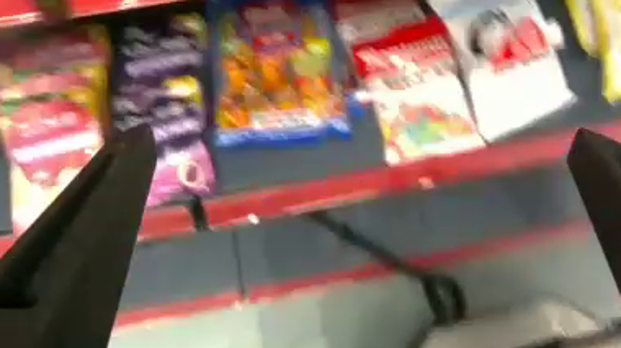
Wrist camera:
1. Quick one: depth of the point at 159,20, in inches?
26.9 in
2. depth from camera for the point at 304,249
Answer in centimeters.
99.7 cm
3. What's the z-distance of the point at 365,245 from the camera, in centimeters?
100.4 cm
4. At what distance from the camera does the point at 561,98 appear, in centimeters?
67.6 cm
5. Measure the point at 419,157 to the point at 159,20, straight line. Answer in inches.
14.7 in
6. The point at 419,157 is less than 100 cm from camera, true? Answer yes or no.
yes
